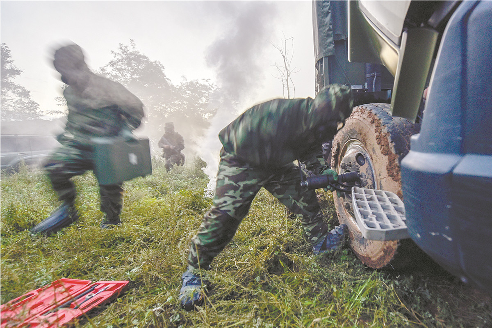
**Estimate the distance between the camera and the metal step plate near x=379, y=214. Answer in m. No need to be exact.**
1.1

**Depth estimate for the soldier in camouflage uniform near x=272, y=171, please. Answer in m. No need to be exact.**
1.6

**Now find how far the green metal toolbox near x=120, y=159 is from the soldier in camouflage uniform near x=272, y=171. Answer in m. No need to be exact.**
1.0

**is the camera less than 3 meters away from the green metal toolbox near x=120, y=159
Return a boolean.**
True

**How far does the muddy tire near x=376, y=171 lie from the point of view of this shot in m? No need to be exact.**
1.4

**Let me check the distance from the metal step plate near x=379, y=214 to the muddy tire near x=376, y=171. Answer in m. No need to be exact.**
0.4

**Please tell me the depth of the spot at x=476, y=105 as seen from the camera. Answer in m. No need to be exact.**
0.7

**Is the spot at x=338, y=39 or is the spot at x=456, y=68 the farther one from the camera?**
spot at x=338, y=39

